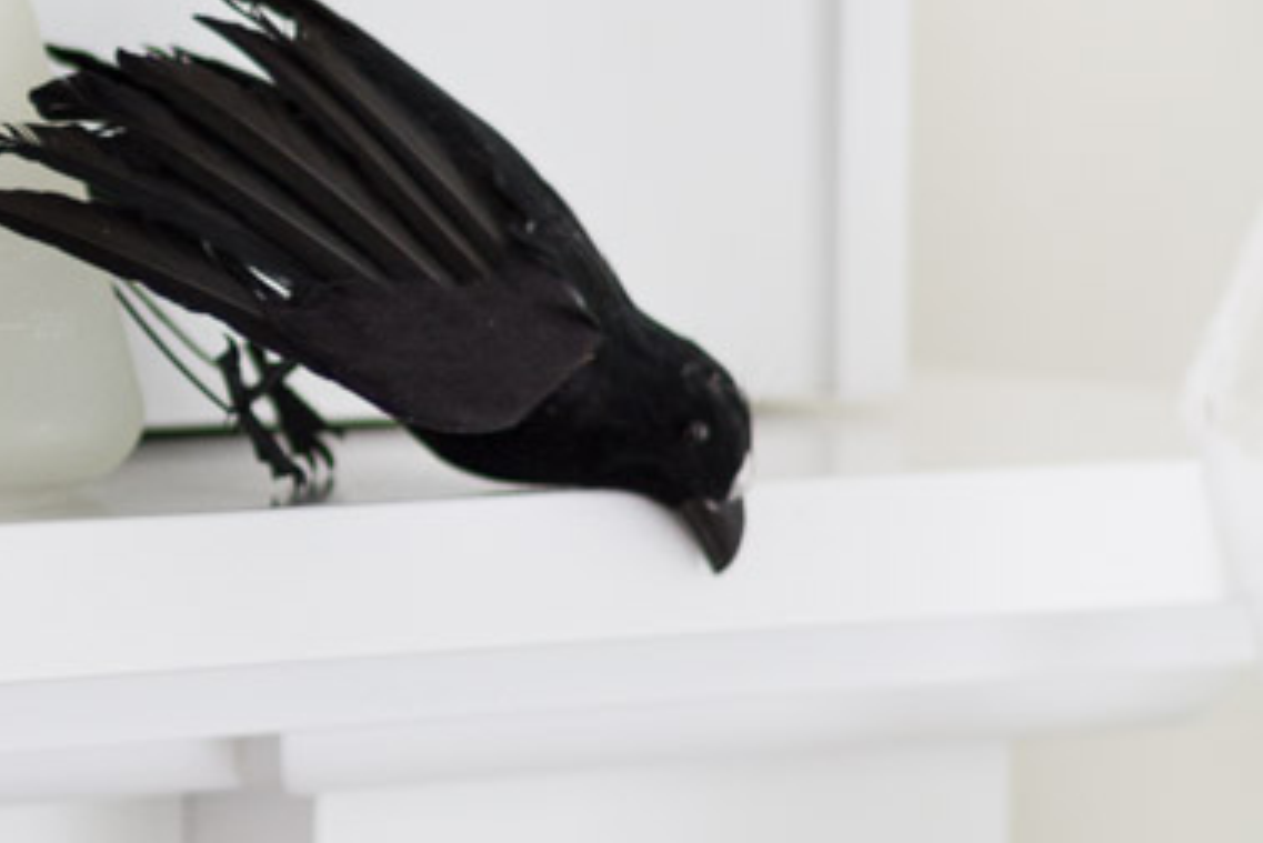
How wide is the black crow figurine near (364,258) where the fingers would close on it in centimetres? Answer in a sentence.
The black crow figurine near (364,258) is roughly 8.5 cm across.
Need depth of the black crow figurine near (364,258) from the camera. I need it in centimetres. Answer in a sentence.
The black crow figurine near (364,258) lies at roughly 116.3 cm from the camera.
